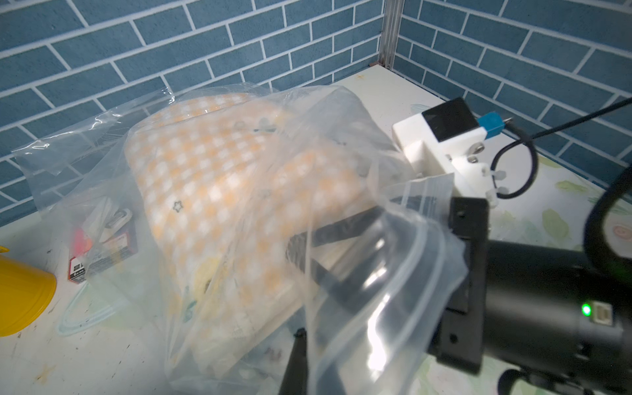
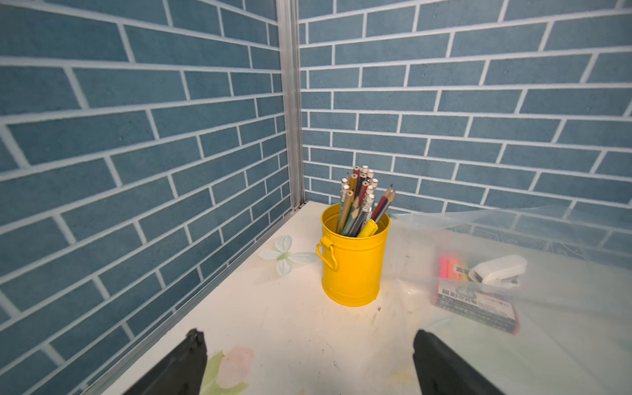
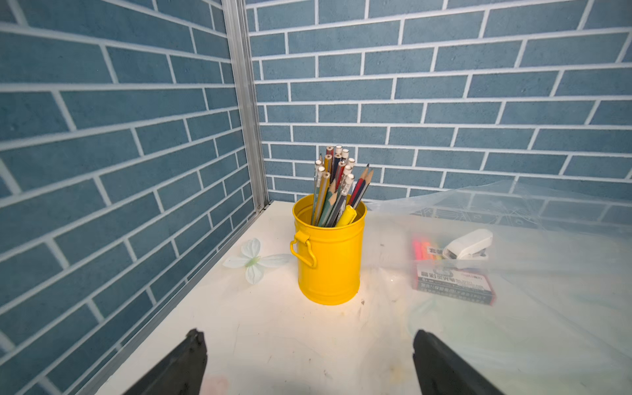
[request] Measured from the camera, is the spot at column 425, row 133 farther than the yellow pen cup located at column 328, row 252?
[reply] yes
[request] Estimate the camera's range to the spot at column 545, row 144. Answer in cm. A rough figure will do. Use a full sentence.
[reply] The depth at the spot at column 545, row 144 is 39cm.
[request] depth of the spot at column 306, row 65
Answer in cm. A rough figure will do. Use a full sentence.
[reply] The photo places the spot at column 306, row 65 at a depth of 41cm.
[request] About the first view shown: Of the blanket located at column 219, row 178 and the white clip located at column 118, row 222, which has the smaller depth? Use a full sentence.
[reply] Between the blanket located at column 219, row 178 and the white clip located at column 118, row 222, the one closer to the camera is the blanket.
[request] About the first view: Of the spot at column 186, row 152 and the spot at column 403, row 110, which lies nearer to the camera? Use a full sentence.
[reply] Between the spot at column 186, row 152 and the spot at column 403, row 110, the one more in the foreground is the spot at column 186, row 152.
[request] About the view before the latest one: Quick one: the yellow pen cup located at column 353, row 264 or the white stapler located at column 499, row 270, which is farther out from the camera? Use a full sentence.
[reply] Of the two, the white stapler located at column 499, row 270 and the yellow pen cup located at column 353, row 264, the farther is the white stapler.
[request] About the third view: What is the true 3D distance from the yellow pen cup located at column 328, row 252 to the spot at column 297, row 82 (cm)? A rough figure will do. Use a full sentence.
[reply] Between the yellow pen cup located at column 328, row 252 and the spot at column 297, row 82, the distance is 33cm.
